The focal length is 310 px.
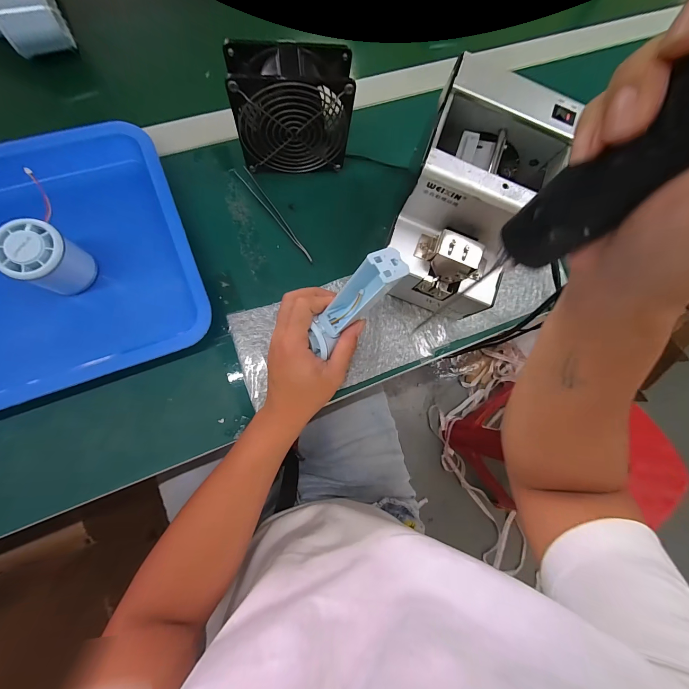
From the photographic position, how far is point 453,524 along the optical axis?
1047mm

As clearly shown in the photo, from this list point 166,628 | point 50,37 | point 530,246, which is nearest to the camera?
point 530,246

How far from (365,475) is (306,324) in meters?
0.301

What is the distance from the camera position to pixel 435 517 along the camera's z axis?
41.73 inches

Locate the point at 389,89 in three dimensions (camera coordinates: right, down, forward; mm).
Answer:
(55, -316, 378)

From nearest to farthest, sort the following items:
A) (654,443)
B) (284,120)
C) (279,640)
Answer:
(279,640), (284,120), (654,443)

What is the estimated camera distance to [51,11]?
0.338 metres

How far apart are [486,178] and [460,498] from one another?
3.582ft

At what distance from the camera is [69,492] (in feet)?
1.039

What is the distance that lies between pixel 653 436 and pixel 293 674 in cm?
88.5

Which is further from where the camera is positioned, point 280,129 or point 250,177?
point 250,177

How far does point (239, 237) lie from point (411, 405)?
3.002 feet

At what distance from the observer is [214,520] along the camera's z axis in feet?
0.954

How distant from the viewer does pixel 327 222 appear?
38.6 cm

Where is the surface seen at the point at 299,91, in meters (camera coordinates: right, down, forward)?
(-0.042, -0.237, 0.286)

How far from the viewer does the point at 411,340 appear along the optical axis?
0.374 metres

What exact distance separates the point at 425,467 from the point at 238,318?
97.0 cm

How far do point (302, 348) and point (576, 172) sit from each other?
0.221 m

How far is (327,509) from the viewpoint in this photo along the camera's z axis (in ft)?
1.220

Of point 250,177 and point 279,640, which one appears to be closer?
point 279,640

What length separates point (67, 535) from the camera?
539 mm

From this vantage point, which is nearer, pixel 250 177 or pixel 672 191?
pixel 672 191

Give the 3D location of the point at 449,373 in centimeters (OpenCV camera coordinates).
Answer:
(39.1, 10.8, 114.0)
